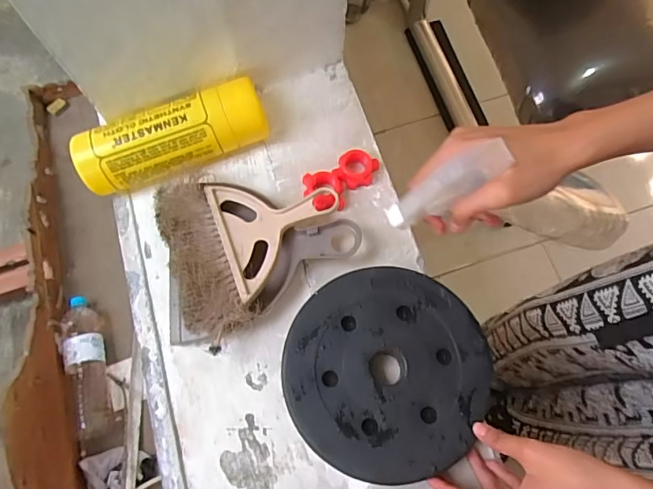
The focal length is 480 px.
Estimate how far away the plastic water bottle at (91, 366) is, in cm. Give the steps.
Opposite edges: (77, 295), (93, 436)
Physical span ≈ 32.0 cm
Apparent span = √((93 - 77)² + (436 - 295)²) = 142 px
Distance from the camera = focal length × physical span / apparent span = 480 × 32.0 / 142 = 108.2 cm
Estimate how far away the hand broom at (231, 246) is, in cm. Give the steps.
Opposite edges: (154, 204), (340, 204)
Physical span ≈ 18.1 cm
Apparent span = 340 - 154 = 186 px
Distance from the camera = focal length × physical span / apparent span = 480 × 18.1 / 186 = 46.7 cm
